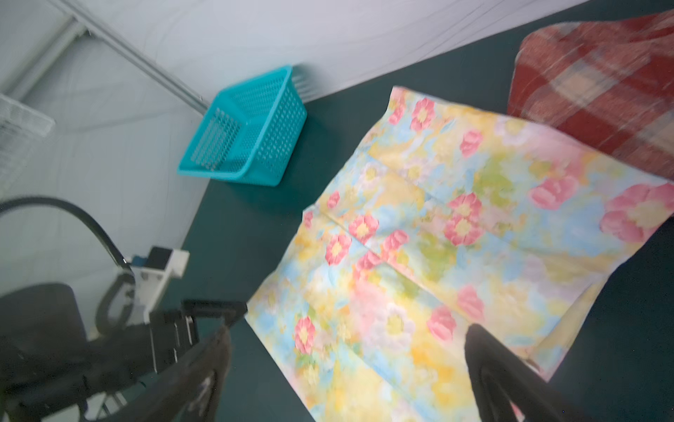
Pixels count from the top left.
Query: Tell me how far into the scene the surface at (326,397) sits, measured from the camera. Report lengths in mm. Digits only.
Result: 307
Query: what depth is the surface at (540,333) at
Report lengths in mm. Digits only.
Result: 224
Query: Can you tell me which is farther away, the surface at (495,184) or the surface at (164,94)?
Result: surface at (164,94)
